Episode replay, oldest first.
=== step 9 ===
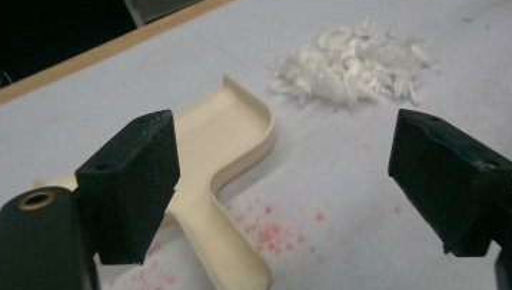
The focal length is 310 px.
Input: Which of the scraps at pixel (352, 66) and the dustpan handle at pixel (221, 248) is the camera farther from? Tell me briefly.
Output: The scraps sit farther back.
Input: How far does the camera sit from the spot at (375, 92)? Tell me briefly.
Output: 9.8 inches.
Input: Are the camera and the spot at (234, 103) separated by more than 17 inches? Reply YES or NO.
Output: NO.
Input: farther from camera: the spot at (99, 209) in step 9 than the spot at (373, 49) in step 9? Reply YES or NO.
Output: NO.
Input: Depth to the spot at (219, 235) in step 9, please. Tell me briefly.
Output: 7.3 inches, roughly.
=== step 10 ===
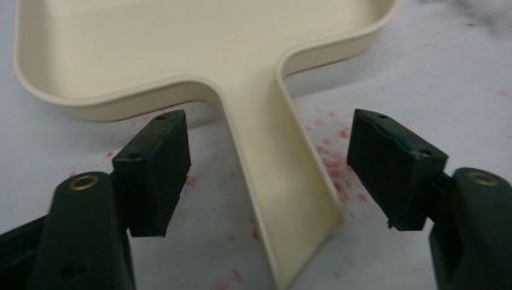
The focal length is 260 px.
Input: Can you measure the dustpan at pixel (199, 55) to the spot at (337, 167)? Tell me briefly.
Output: About 3.3 inches, straight-line.
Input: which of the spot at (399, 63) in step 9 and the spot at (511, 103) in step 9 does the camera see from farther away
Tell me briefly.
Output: The spot at (399, 63) in step 9, it's more distant.
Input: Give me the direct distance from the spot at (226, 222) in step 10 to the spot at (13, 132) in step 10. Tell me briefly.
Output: About 4.0 inches.
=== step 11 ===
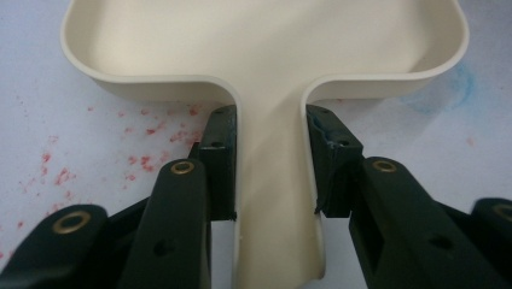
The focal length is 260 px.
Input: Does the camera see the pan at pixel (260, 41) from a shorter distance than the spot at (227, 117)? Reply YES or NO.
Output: NO.
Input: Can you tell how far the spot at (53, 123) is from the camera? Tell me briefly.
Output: It's 5.4 inches away.
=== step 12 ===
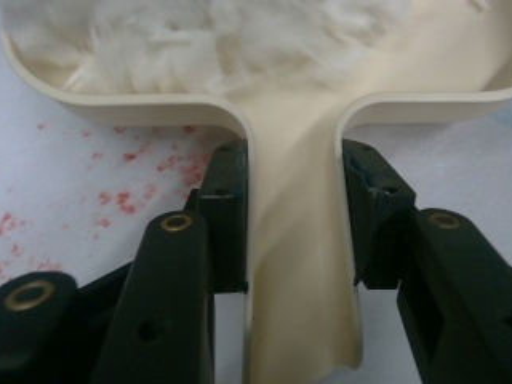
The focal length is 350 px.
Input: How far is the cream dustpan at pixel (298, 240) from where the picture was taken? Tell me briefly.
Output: Roughly 3.8 inches from the viewpoint.
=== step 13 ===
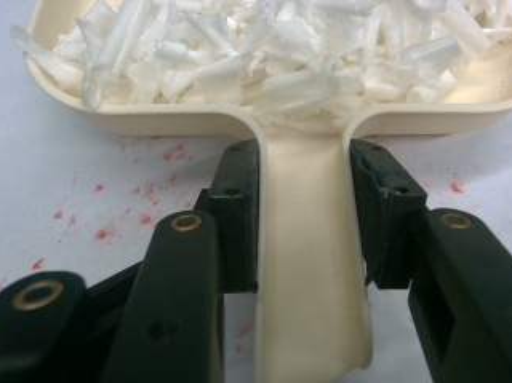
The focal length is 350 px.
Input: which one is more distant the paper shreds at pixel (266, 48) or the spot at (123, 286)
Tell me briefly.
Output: I'd go with the paper shreds at pixel (266, 48).
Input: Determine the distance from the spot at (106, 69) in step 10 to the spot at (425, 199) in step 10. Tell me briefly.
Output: Looks like 5.3 inches.
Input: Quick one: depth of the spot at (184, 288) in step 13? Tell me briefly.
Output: Roughly 2.2 inches from the viewpoint.
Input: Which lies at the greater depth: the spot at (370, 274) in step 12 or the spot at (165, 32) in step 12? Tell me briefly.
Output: Farther: the spot at (165, 32) in step 12
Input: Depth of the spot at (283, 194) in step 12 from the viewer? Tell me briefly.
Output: 4.1 inches or so.
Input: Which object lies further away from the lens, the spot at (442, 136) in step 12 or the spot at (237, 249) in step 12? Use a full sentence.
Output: The spot at (442, 136) in step 12 is the more distant one.
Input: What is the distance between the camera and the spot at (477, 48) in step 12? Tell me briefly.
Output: The spot at (477, 48) in step 12 sits about 4.7 inches away.
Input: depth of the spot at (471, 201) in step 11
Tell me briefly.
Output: Estimated at 5.1 inches.
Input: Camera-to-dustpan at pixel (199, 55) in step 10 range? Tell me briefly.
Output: It's about 5.0 inches away.
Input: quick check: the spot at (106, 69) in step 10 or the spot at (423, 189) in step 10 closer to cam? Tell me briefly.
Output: The spot at (423, 189) in step 10, it seems.
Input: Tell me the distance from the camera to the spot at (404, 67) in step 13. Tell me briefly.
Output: Somewhere near 4.0 inches.
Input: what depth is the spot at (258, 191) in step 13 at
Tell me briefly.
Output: Approximately 3.4 inches.
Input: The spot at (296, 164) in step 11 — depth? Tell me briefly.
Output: The depth is 4.0 inches.
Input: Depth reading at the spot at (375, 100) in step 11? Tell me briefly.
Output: The spot at (375, 100) in step 11 sits about 5.5 inches away.
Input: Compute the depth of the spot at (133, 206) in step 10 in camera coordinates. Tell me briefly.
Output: The depth is 2.6 inches.
